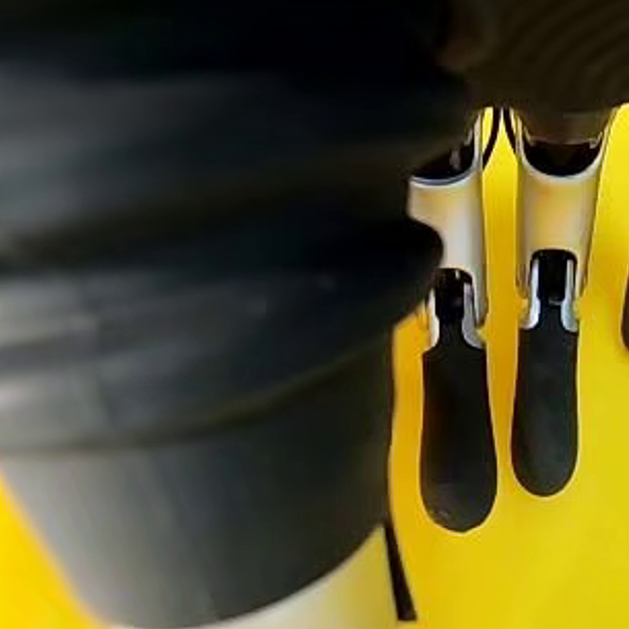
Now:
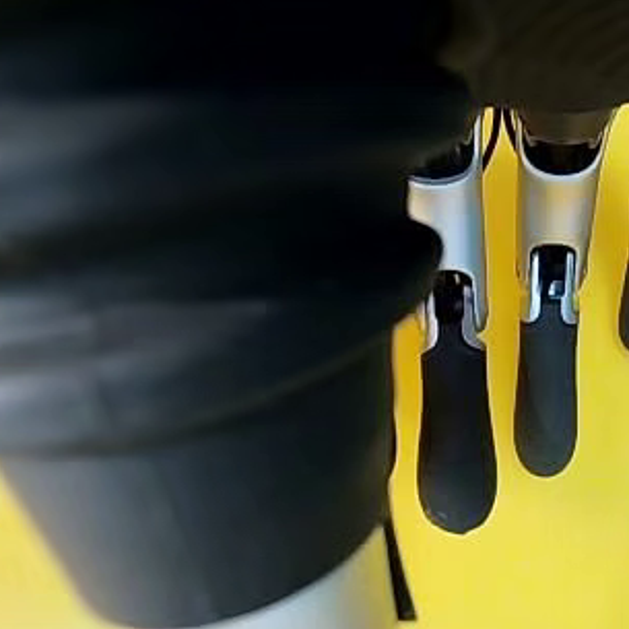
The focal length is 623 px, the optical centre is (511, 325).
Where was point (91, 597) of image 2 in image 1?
on the gripper
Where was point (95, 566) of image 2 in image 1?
on the gripper
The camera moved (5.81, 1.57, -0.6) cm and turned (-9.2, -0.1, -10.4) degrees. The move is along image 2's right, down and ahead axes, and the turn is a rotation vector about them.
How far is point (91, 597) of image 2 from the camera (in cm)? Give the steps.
In image 1: it moves with the camera, so can't triangulate
Depth ≈ 6.0 cm
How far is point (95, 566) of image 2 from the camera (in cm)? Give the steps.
In image 1: it moves with the camera, so can't triangulate
Depth ≈ 5.8 cm
